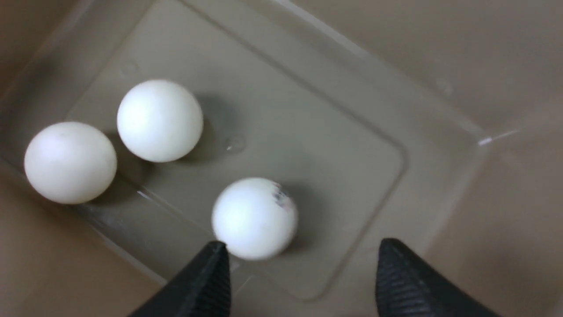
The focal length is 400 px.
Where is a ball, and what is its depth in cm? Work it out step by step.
Position in the image: (71, 157)
Opposite edges: (70, 122), (70, 203)
Size in pixels = 203 - 122 = 81 px
True size ≈ 4.0 cm
Depth = focal length × true size / size in pixels = 400 × 4.0 / 81 = 19.8 cm
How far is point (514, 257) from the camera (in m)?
0.163
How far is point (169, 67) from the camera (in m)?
0.233
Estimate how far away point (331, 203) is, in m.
0.228
